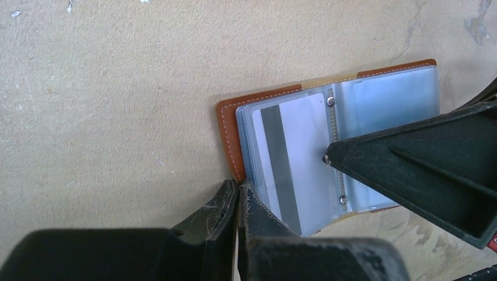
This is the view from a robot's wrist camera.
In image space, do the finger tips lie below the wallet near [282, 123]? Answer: yes
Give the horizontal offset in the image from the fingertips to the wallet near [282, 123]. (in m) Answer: 0.025 right
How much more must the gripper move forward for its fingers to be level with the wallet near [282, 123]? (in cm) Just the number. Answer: 2.5
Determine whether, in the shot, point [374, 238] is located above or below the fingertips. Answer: below
